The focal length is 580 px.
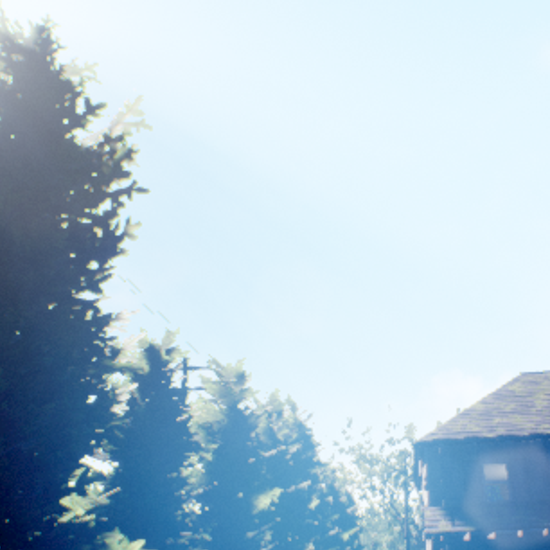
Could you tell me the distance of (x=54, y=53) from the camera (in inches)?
443

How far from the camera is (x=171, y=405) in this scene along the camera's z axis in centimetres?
1293

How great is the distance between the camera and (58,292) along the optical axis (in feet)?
29.0

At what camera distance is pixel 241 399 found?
63.2 feet

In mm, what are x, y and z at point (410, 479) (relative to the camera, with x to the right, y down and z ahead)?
(15606, 23672, 61957)

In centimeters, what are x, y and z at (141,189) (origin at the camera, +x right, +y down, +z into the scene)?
(-189, -115, 968)

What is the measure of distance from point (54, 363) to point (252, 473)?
11.1 meters

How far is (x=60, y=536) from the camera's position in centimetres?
750

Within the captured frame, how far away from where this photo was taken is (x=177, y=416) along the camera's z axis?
1326 centimetres

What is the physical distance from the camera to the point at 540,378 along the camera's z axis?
25.1 m

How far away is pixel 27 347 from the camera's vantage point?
8229mm

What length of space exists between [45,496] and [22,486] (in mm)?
310

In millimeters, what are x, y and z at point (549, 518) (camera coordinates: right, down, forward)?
(9416, 8374, 17378)

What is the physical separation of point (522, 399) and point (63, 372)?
20238mm

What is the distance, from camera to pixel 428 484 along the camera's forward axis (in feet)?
65.0

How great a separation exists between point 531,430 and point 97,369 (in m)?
16.9
